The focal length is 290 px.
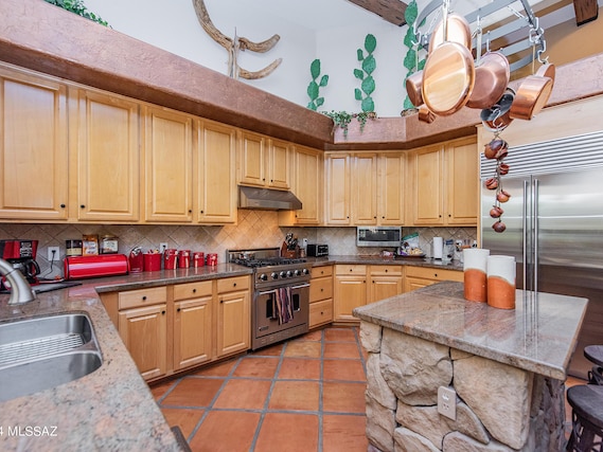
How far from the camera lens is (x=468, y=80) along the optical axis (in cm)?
118

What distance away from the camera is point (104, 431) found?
1.94 feet

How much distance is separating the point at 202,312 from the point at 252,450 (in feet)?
4.03

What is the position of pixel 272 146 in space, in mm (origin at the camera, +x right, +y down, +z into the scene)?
(-343, -962, 3515)

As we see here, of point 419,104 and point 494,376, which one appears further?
point 419,104

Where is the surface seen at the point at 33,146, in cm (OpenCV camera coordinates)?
(-188, -56, 206)

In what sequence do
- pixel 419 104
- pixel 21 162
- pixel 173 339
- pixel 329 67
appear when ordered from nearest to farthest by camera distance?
pixel 419 104 → pixel 21 162 → pixel 173 339 → pixel 329 67

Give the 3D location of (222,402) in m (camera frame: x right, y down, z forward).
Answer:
(-0.59, 1.33, 2.18)

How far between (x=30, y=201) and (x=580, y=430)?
3.48 metres

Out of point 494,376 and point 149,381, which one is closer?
point 494,376

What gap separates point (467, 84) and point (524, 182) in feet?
6.76

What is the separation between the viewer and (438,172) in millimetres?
3664

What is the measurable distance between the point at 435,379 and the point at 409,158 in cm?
323

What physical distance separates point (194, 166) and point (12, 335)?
191 centimetres

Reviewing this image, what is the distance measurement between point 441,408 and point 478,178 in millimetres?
2557

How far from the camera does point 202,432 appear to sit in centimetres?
186

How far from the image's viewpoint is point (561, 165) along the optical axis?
2.50 m

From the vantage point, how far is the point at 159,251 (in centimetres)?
295

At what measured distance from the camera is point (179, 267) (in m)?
2.97

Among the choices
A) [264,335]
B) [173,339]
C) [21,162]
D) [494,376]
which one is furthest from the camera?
[264,335]

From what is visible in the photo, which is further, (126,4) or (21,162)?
(126,4)

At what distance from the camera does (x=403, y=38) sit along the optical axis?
394cm

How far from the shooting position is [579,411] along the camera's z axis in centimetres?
115
